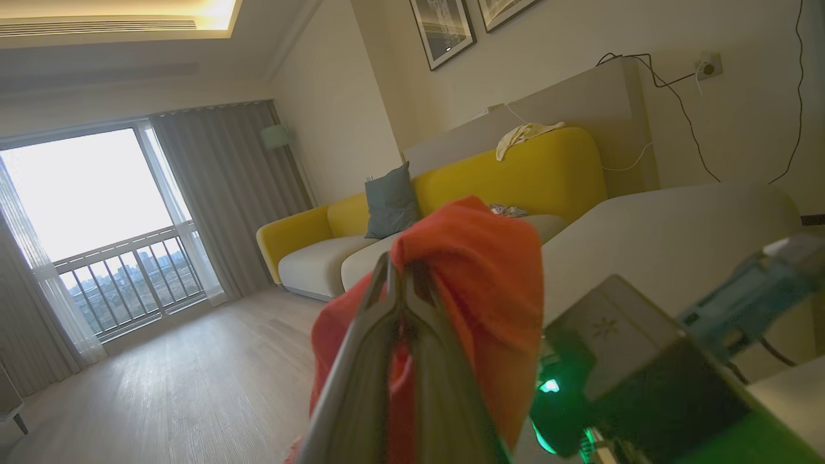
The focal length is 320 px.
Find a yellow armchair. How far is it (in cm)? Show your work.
Position in the image: (301, 229)
Endpoints: (263, 257), (330, 231)
Size in pixels = √((330 − 263)² + (257 − 231)²) = 72 px
Actual size ≈ 61.9 cm
Depth = focal length × actual size ÷ size in pixels = 320 × 61.9 ÷ 72 = 275.1 cm
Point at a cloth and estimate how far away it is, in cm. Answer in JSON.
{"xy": [531, 129], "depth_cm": 143.8}
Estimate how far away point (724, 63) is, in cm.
119.9
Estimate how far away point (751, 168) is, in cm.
122.3
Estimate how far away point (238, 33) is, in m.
2.607
